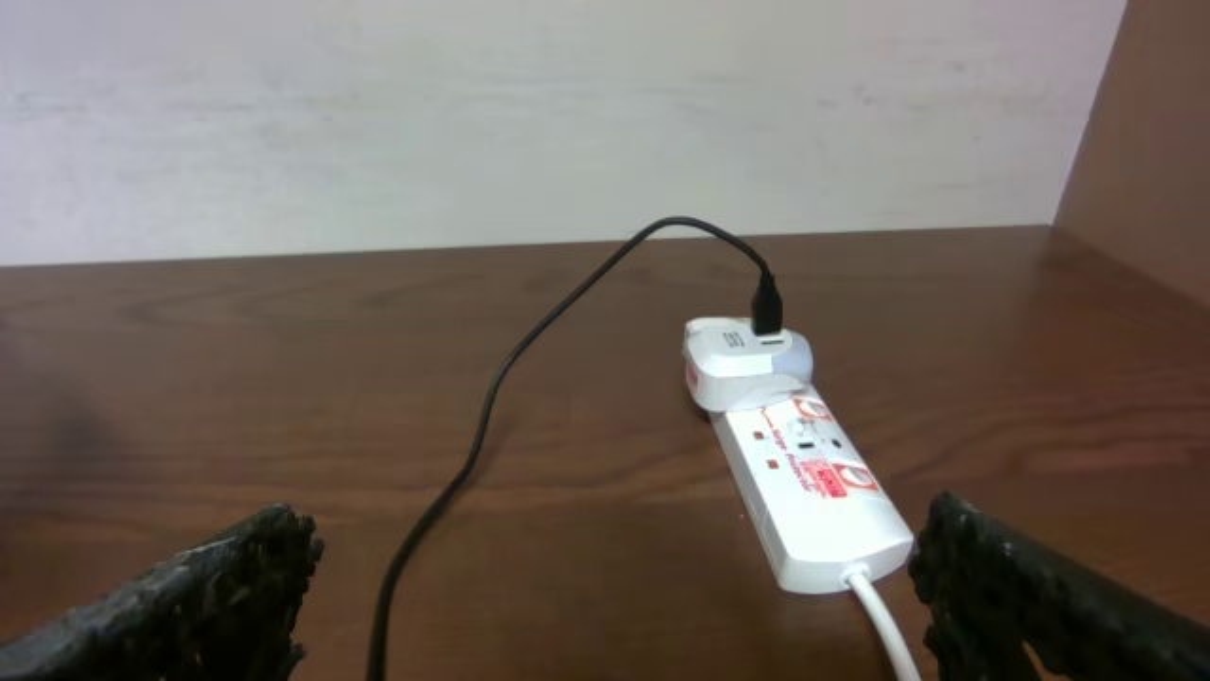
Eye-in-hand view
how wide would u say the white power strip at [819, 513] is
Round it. roughly 7 centimeters
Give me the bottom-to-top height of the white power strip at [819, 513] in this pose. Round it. roughly 3 centimeters
